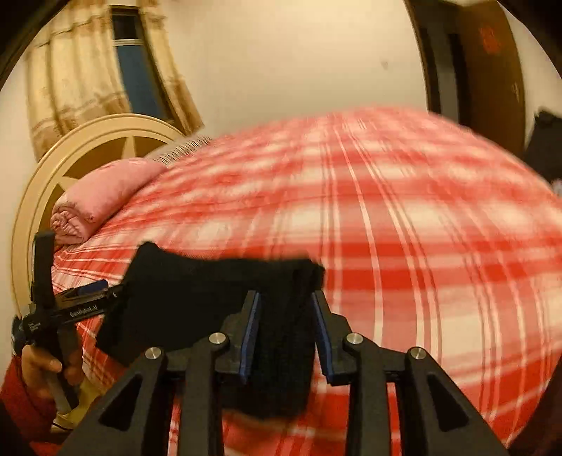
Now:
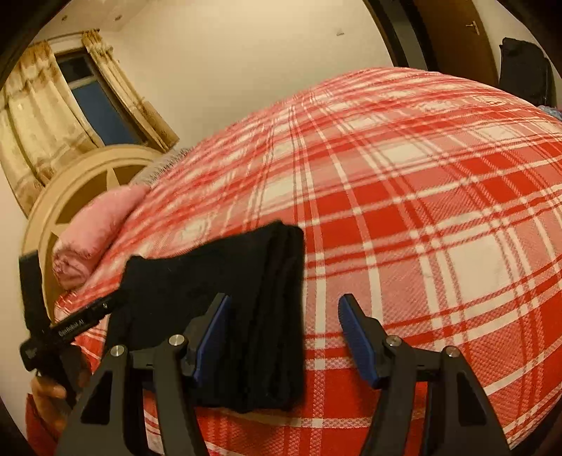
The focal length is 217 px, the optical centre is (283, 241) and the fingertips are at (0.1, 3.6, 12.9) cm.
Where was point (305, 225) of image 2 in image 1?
[327, 261]
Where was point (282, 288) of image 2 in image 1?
[304, 322]
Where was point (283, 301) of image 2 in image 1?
[305, 335]
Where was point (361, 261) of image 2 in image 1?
[371, 309]
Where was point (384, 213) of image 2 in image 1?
[397, 270]
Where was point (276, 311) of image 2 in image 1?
[298, 336]
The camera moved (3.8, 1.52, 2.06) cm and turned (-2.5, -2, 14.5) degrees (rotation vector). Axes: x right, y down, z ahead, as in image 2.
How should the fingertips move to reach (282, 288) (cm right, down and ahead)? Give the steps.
Same point in image 1: (304, 322)
Lens distortion: small
With the camera's turn undone = (304, 322) rotated by (2.5, 2, -14.5) degrees = (330, 303)
Shift in x = 330 - 282 = 48 px
Pixels from centre = 330 - 283 = 47 px
Depth = (focal length × move right - pixels from centre × move ahead) / shift = (217 × 3.8 - 47 × 2.06) / 48 = (824.6 - 96.82) / 48 = 727.78 / 48 = 15.2 cm
Right of the camera = (x - centre x) × depth / focal length = (282 - 283) × 15.2 / 217 = -0.1 cm
Down from the camera = (y - centre y) × depth / focal length = (288 - 241) × 15.2 / 217 = 3.3 cm
From the fingertips = (right, down, depth) - fingertips = (-0.1, 3.3, 15.2) - (0.1, 3.6, 12.9) = (-0.2, -0.3, 2.3) cm
Would the fingertips close on that exact spot? no
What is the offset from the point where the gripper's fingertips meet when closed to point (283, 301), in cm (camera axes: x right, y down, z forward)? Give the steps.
Same point in image 1: (305, 335)
Lens distortion: too large to triangulate
Depth by eye ≈ 14.3 cm
Right of the camera = (x - centre x) × depth / focal length = (283 - 283) × 14.3 / 217 = 0.0 cm
Down from the camera = (y - centre y) × depth / focal length = (301 - 241) × 14.3 / 217 = 4.0 cm
From the fingertips = (right, down, depth) - fingertips = (0.0, 4.0, 14.3) - (0.1, 3.6, 12.9) = (-0.1, 0.4, 1.4) cm
Would the fingertips close on that exact spot? maybe
